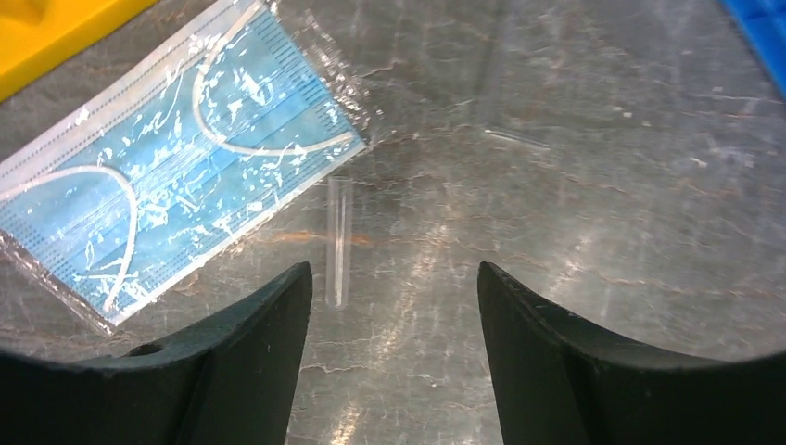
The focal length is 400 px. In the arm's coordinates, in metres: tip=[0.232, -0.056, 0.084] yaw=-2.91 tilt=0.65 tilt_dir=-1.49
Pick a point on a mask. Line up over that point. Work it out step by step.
Mask: pixel (206, 139)
Spot straight below the gripper: (378, 224)
Error right in the picture: about -0.086 m
Error up in the picture: about 0.048 m
Picture right, in the arm's axes = (cos(yaw), sin(yaw)) = (cos(-2.91), sin(-2.91)) = (-0.973, -0.230)
Picture up, in the arm's axes = (-sin(yaw), cos(yaw)) = (0.230, -0.973)
Move = error right * picture right + error up * picture up = -0.086 * (-0.973, -0.230) + 0.048 * (0.230, -0.973) = (0.095, -0.027) m
Target = tip + move = (0.232, -0.056) + (0.095, -0.027) = (0.327, -0.083) m
Length of the move = sqrt(0.095^2 + (-0.027)^2) = 0.099 m
Lined up already (within 0.02 m)? 0.099 >= 0.02, so no
